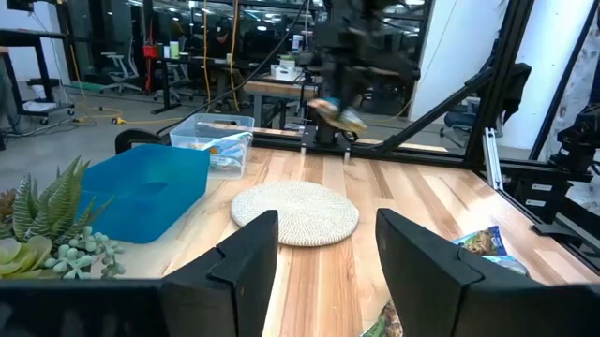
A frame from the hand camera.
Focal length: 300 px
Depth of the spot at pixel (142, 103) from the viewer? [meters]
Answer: ~4.120 m
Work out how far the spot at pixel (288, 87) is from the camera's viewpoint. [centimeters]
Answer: ~218.9 cm
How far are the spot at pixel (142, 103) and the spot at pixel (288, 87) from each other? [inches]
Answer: ~112.7 in
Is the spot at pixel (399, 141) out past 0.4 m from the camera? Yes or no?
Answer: yes
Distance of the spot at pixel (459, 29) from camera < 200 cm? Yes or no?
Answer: no
